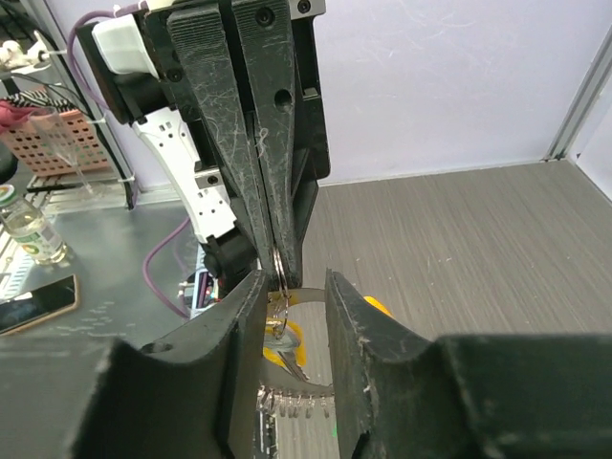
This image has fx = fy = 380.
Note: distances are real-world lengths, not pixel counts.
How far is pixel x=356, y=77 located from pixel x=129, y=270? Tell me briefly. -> Roughly 58.0 cm in a straight line.
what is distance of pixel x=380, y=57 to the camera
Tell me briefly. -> The camera is 71.6 cm from pixel x=380, y=57.
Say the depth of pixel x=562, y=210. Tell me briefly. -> 75.1 cm, roughly.
